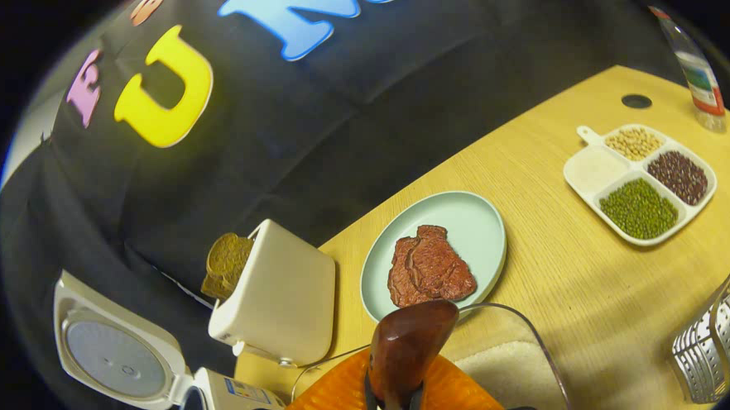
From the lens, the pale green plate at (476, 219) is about twelve inches away.
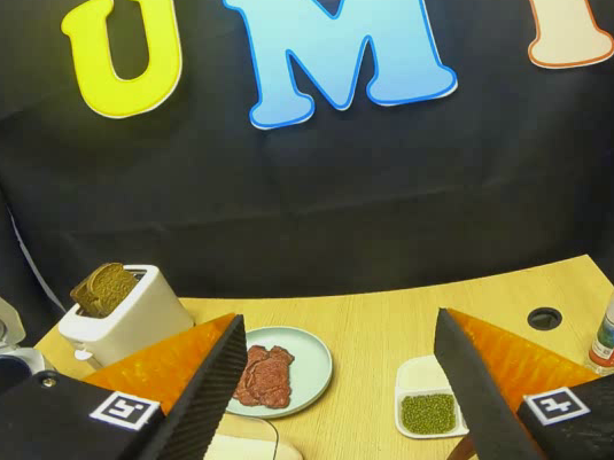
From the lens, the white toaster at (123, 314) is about nineteen inches away.
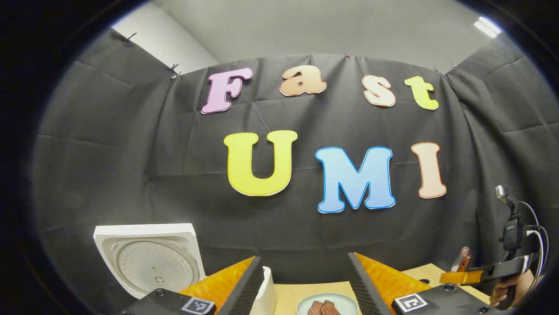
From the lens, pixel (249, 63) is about forty-two inches away.
